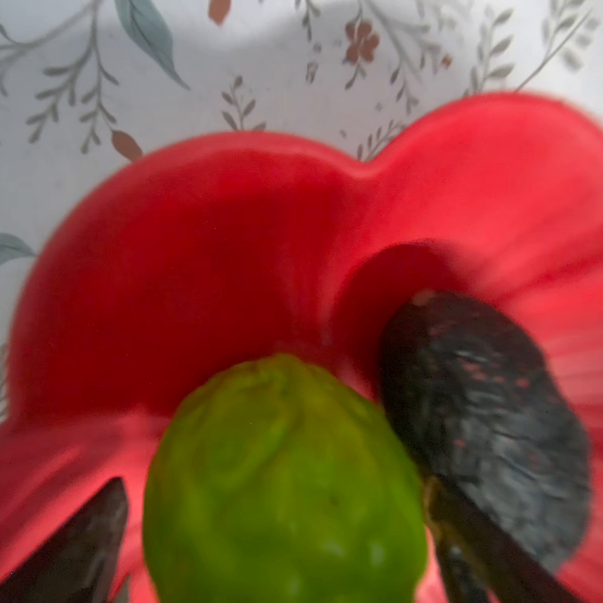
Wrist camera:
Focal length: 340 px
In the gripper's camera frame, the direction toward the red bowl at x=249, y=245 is up.
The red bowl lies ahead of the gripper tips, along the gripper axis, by 2.4 cm.
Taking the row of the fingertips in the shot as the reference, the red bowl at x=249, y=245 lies above it.
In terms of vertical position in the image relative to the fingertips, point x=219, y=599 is further down.
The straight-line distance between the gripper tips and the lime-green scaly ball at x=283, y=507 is 3.1 cm.
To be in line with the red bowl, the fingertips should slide 0.5 cm to the left.
